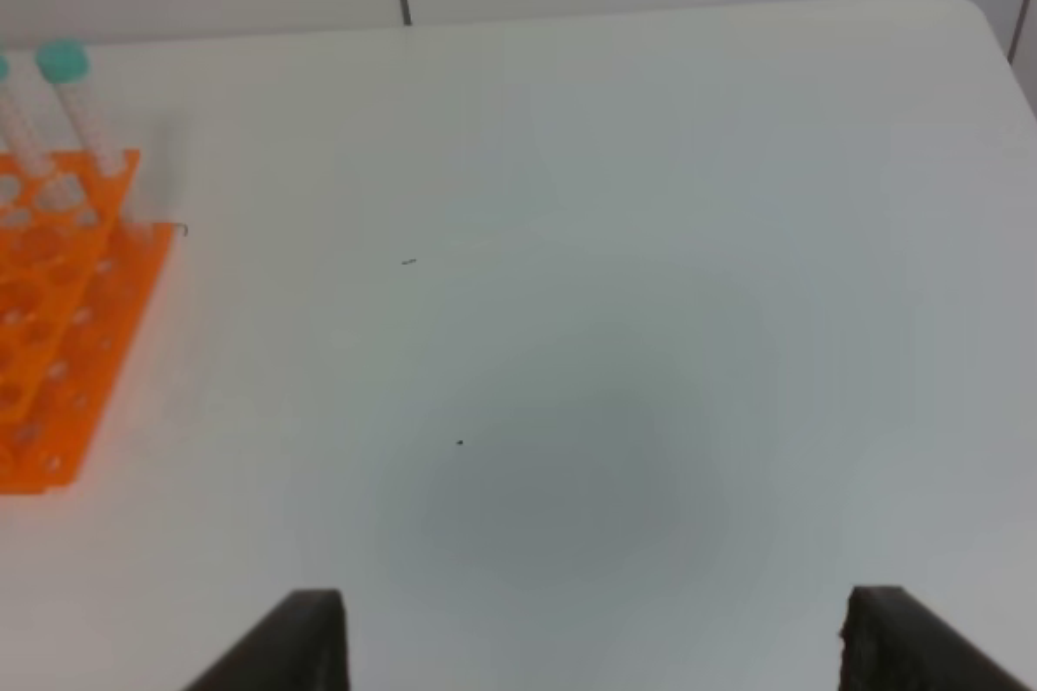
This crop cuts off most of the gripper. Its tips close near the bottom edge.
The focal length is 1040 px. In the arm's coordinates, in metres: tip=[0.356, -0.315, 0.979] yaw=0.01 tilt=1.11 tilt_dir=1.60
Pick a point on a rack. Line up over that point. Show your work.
Rack: pixel (63, 355)
Spot straight below the gripper: below the image
Offset right in the image ≈ -0.226 m
Offset up in the image ≈ 0.260 m
Image right, in the arm's axes = (cos(yaw), sin(yaw)) = (cos(0.01), sin(0.01)) = (1.000, 0.010)
Image up, in the arm's axes = (-sin(yaw), cos(yaw)) = (-0.010, 1.000)
Move = offset right × image right + offset up × image up = -0.226 × (1.000, 0.010) + 0.260 × (-0.010, 1.000) = (-0.229, 0.258) m
Target = tip + move = (0.356, -0.315) + (-0.229, 0.258) = (0.127, -0.057) m
Distance to move = √((-0.229)² + 0.258²) = 0.345 m
Lined up before the move (within 0.02 m)? 0.345 ≥ 0.02, so no
